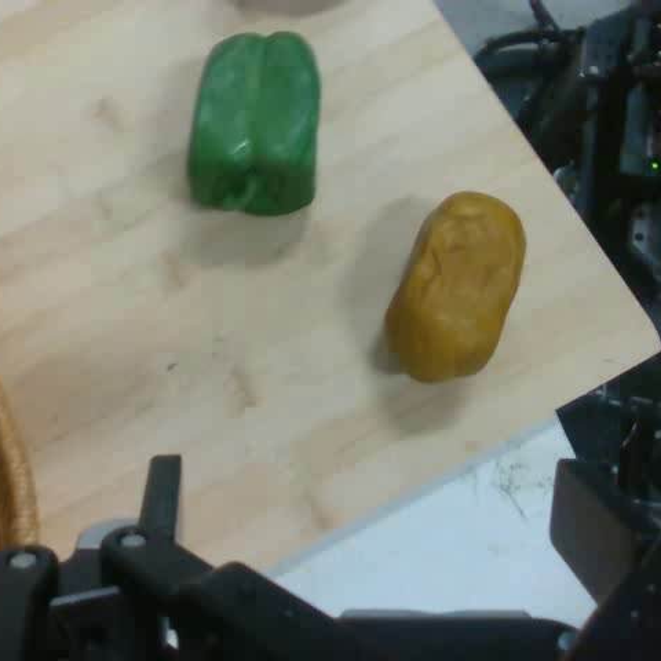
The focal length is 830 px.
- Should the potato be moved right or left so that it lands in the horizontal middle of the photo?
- Left
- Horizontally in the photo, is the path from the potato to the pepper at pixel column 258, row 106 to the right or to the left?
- Left
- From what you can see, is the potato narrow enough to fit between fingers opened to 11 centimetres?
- Yes
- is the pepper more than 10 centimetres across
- No
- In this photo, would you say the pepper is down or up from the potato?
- Up
